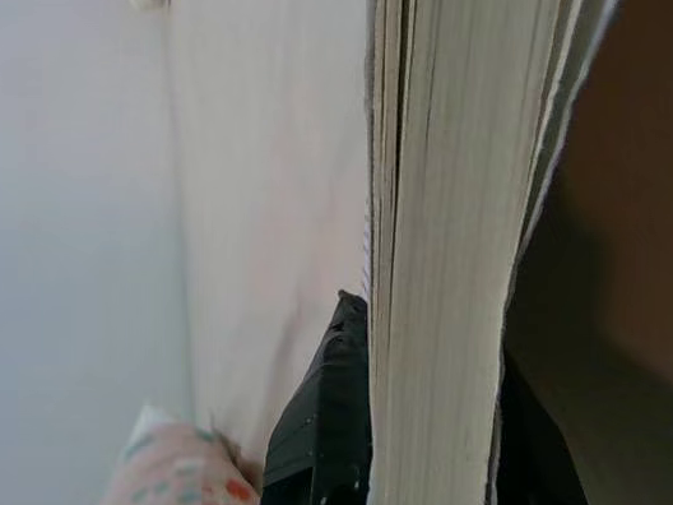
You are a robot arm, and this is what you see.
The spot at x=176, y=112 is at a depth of 94.0 centimeters.
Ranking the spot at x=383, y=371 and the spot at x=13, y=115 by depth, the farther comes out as the spot at x=13, y=115.
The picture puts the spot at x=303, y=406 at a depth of 7.3 centimeters.
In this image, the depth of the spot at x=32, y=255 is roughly 83.9 centimeters.
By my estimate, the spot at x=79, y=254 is 86.0 centimeters from the camera.
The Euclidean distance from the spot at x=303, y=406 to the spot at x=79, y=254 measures 88.8 centimeters.
